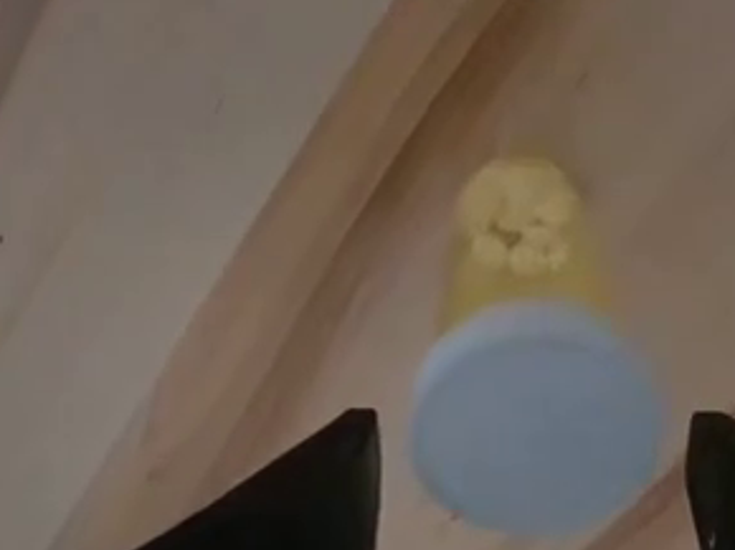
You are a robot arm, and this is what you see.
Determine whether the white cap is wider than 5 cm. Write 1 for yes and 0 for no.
0

